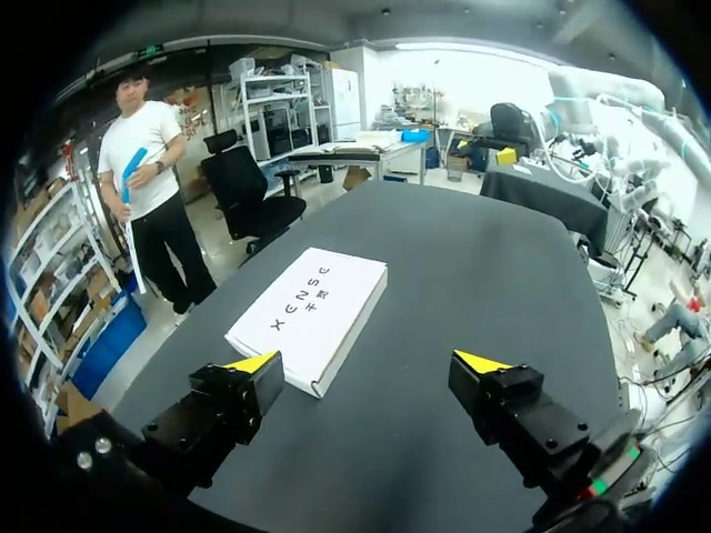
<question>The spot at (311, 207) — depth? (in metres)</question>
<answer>2.544 metres</answer>
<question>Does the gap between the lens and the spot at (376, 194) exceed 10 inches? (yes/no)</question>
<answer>yes</answer>
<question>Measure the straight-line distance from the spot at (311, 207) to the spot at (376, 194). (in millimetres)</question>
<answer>2047 millimetres</answer>
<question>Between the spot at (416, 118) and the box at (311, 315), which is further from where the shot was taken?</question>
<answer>the spot at (416, 118)</answer>
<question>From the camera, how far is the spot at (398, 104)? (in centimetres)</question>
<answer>375.3 centimetres</answer>
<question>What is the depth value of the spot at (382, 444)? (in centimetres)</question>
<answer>18.8 centimetres</answer>
